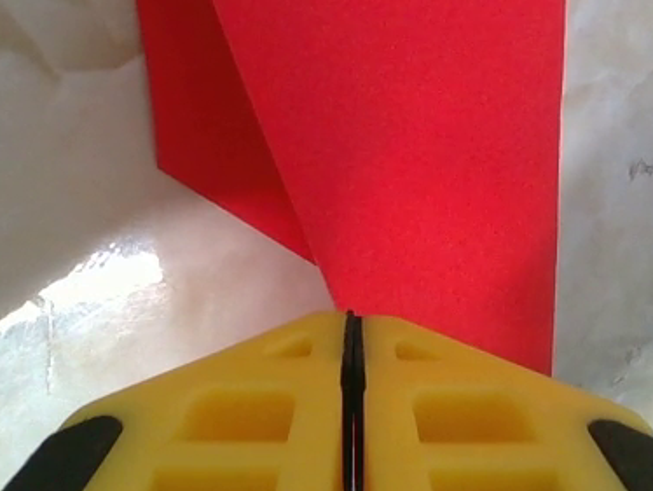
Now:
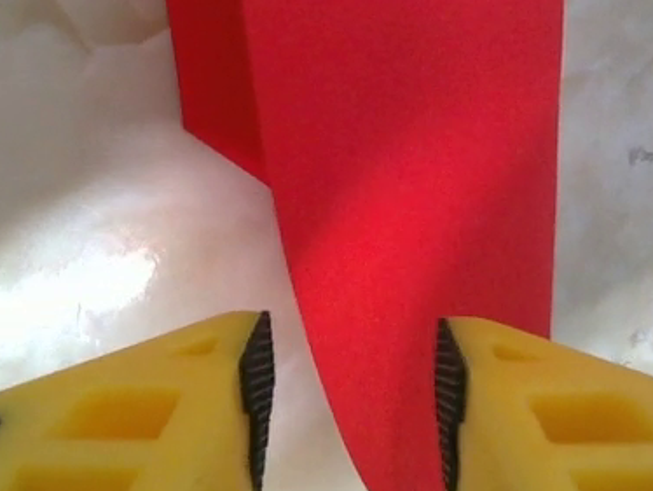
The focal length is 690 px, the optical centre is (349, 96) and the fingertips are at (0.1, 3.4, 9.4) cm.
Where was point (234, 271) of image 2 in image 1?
[224, 312]
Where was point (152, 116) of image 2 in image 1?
[130, 151]
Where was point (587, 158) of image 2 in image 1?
[589, 172]
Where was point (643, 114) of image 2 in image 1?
[644, 126]
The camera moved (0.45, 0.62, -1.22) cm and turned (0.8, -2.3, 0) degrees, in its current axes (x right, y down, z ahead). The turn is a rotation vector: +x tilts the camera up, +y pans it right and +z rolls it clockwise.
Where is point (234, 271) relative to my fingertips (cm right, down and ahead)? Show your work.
In image 1: (224, 312)
Lens distortion: small
Corrected for the turn = (224, 312) rotated by (-0.8, 2.3, 0) degrees = (252, 321)
Parallax in y = 321 - 271 = 50 px
Pixels from centre = 321 - 96 = 225 px
Depth = (focal length * move down - pixels from centre * move ahead) / parallax = (690 * 0.62 - 225 * (-1.22)) / 50 = (427.8 - (-274.5)) / 50 = 702.3 / 50 = 14.0 cm
Right of the camera = (x - centre x) * depth / focal length = (234 - 349) * 14.0 / 690 = -2.3 cm
Down from the camera = (y - centre y) * depth / focal length = (271 - 96) * 14.0 / 690 = 3.6 cm
Offset = (right, down, depth) - fingertips = (-2.3, 3.6, 14.0) - (0.1, 3.4, 9.4) = (-2.4, 0.2, 4.6) cm
Would the fingertips close on that exact spot? no
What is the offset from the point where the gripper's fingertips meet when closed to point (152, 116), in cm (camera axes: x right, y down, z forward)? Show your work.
In image 1: (130, 151)
Lens distortion: small
Corrected for the turn = (130, 151) rotated by (-0.8, 2.3, 0) degrees = (160, 160)
Parallax in y = 160 - 116 = 44 px
Pixels from centre = 160 - 96 = 64 px
Depth = (focal length * move down - pixels from centre * move ahead) / parallax = (690 * 0.62 - 64 * (-1.22)) / 44 = (427.8 - (-78.08)) / 44 = 505.88 / 44 = 11.5 cm
Right of the camera = (x - centre x) * depth / focal length = (152 - 349) * 11.5 / 690 = -3.3 cm
Down from the camera = (y - centre y) * depth / focal length = (116 - 96) * 11.5 / 690 = 0.3 cm
Offset = (right, down, depth) - fingertips = (-3.3, 0.3, 11.5) - (0.1, 3.4, 9.4) = (-3.4, -3.1, 2.1) cm
Would the fingertips close on that exact spot? no
